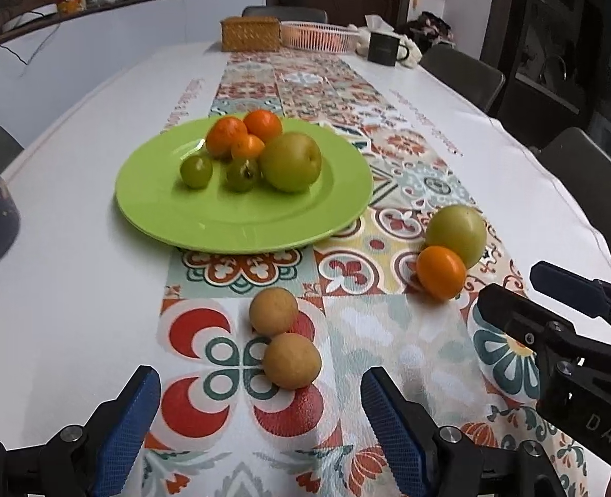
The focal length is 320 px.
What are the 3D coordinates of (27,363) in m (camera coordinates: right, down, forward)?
(-0.172, 0.067, 0.131)

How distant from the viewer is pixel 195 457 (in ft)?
0.39

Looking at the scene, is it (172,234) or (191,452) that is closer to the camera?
(191,452)

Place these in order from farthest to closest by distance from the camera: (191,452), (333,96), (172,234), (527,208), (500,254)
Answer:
(333,96) → (527,208) → (500,254) → (172,234) → (191,452)

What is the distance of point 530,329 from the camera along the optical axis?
10.9cm

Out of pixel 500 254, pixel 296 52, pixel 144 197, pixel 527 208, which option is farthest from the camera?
pixel 296 52

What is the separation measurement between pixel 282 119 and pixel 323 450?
1.054 ft

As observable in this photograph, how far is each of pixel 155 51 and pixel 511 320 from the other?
1.15m

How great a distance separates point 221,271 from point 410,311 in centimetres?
12.7

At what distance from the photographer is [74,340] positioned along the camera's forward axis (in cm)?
15.0

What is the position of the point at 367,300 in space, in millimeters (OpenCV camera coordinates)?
(41, 32, 200)

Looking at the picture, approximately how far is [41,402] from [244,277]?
153mm

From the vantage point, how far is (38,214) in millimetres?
227

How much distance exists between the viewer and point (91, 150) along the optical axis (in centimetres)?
31.4

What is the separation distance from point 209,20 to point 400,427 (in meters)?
2.03

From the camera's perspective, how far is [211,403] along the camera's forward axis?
0.463 feet

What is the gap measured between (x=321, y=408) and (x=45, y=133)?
1.821ft

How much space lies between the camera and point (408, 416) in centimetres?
8.3

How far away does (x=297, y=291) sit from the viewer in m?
0.20

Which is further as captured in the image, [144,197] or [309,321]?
[144,197]

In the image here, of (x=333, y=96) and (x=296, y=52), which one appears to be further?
(x=296, y=52)

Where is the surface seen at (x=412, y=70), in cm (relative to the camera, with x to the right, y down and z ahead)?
(34.1, -54.5, 82.4)

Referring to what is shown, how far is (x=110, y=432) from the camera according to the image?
0.209ft
